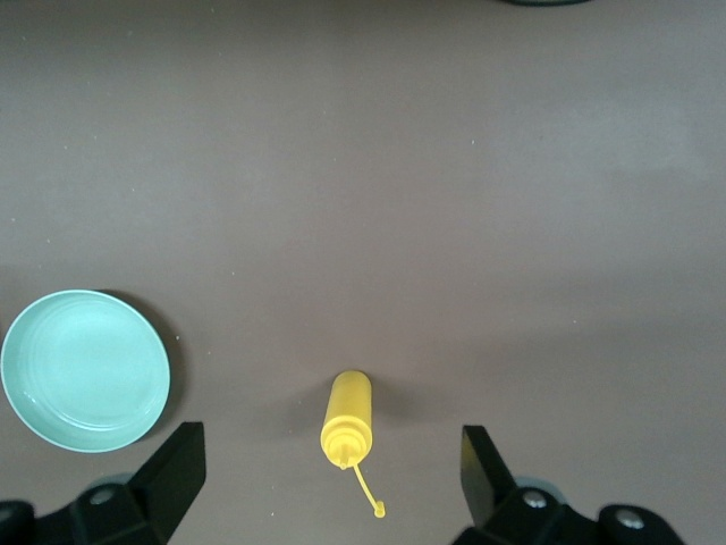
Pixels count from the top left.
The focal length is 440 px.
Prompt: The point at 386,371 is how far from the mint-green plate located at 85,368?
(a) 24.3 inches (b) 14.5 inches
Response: b

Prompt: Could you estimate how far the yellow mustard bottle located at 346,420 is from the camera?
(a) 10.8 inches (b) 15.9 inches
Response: b

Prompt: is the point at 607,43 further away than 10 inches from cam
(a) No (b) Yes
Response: b

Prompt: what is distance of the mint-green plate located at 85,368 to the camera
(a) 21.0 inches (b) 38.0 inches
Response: a

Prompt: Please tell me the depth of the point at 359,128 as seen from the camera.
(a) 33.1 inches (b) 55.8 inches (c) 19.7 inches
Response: c

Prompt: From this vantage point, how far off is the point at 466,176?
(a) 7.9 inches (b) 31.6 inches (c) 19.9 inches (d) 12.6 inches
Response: c

